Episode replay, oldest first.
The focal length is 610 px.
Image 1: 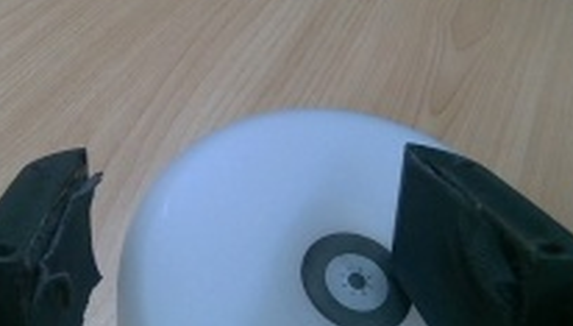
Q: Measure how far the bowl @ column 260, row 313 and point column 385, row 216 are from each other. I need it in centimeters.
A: 3.3 centimeters
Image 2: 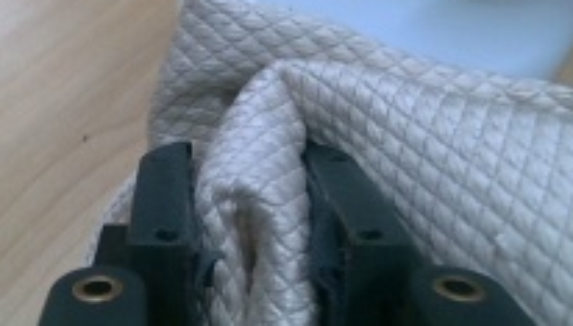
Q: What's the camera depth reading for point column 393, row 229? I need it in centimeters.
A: 7.8 centimeters
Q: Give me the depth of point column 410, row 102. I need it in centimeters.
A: 9.1 centimeters
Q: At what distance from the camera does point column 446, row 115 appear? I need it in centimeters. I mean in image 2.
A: 9.0 centimeters
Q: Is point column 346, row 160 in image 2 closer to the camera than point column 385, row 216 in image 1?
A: yes
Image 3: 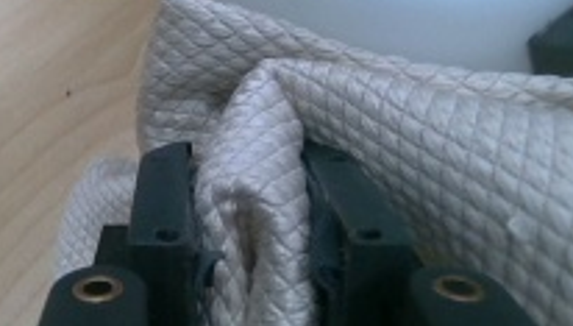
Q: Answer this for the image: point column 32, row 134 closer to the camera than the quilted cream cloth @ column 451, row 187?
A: no
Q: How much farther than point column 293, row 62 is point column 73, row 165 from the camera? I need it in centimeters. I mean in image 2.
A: 13.4 centimeters
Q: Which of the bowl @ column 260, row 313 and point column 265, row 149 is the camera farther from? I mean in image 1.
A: point column 265, row 149
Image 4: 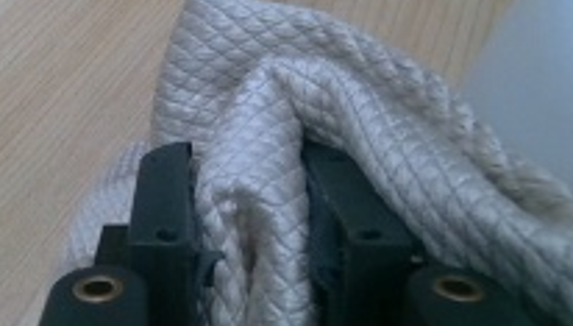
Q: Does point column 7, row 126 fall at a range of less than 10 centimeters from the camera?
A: no
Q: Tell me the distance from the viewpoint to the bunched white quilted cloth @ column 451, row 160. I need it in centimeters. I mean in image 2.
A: 8.8 centimeters
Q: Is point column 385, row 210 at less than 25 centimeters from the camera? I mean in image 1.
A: yes
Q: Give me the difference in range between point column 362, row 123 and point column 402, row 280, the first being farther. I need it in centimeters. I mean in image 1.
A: 2.8 centimeters
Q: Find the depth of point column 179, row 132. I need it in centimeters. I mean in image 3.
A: 10.5 centimeters
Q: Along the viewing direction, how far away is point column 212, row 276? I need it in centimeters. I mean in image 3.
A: 8.5 centimeters
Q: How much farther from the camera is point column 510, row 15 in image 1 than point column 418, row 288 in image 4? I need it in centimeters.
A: 32.8 centimeters
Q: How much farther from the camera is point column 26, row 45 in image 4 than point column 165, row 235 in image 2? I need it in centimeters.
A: 12.7 centimeters
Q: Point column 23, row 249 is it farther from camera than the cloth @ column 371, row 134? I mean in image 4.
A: yes
